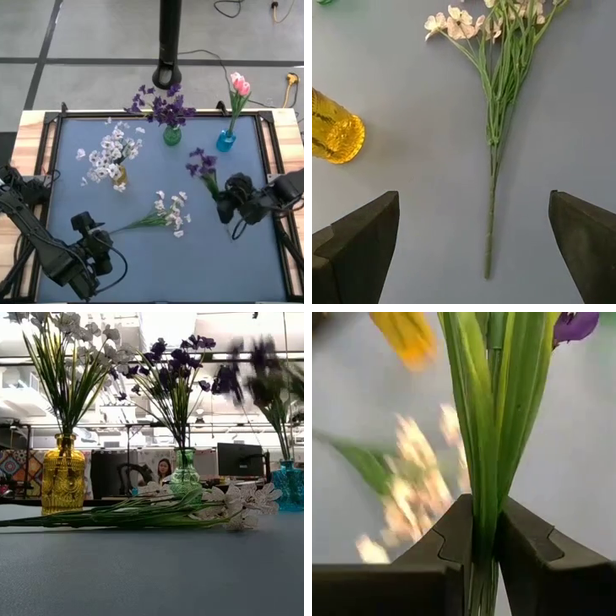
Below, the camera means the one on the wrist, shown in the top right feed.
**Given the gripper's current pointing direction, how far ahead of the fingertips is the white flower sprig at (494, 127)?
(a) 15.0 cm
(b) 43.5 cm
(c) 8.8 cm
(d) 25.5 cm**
(a) 15.0 cm

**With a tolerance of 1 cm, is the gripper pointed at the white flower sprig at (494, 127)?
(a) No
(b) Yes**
(a) No

